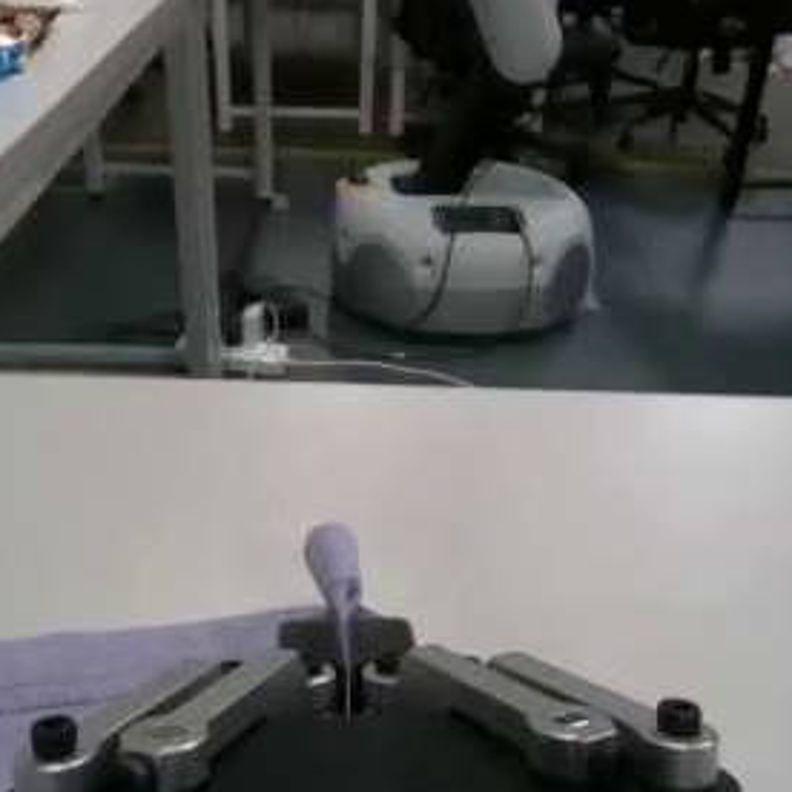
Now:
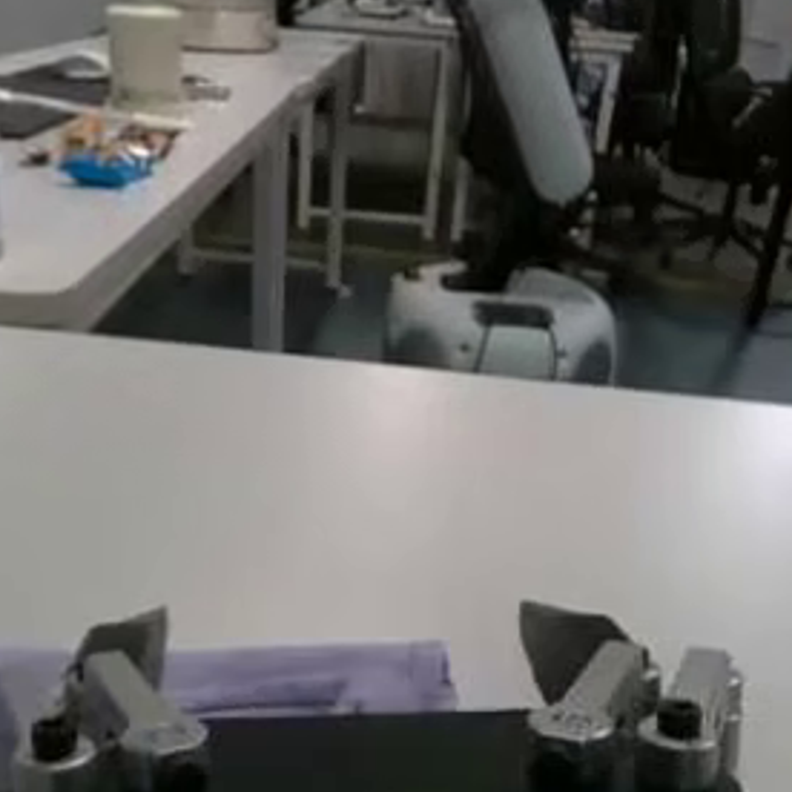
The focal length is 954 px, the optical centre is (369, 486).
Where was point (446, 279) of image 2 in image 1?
[397, 182]
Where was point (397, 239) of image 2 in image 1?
[334, 137]
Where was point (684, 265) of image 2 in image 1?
[645, 146]
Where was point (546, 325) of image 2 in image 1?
[517, 229]
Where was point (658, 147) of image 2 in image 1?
[608, 15]
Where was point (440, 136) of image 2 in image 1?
[371, 16]
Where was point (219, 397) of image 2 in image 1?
[142, 504]
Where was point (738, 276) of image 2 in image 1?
[704, 155]
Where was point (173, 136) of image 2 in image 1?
[51, 17]
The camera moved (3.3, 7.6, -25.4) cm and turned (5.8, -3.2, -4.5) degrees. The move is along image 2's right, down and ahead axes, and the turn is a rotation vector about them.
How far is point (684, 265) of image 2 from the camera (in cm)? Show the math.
Same point in image 1: (645, 146)
Lens distortion: small
Corrected for the turn = (645, 146) rotated by (-5.8, 3.2, 4.5) degrees = (717, 270)
Parallax in x = 717 − 684 = 33 px
Pixels from centre = 717 − 369 = 348 px
Depth = (focal length × move right − pixels from centre × move ahead) ÷ parallax = (954 × 3.3 − 348 × (-25.4)) ÷ 33 = (3148.2 − (-8839.2)) ÷ 33 = 11987.4 ÷ 33 = 363.3 cm
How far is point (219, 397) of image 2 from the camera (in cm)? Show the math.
Same point in image 1: (142, 504)
Lens distortion: small
Corrected for the turn = (142, 504) rotated by (-5.8, 3.2, 4.5) degrees = (192, 585)
Parallax in y = 585 − 397 = 188 px
Pixels from centre = 585 − 486 = 99 px
Depth = (focal length × move down − pixels from centre × move ahead) ÷ parallax = (954 × 7.6 − 99 × (-25.4)) ÷ 188 = (7250.4 − (-2514.6)) ÷ 188 = 9765 ÷ 188 = 51.9 cm
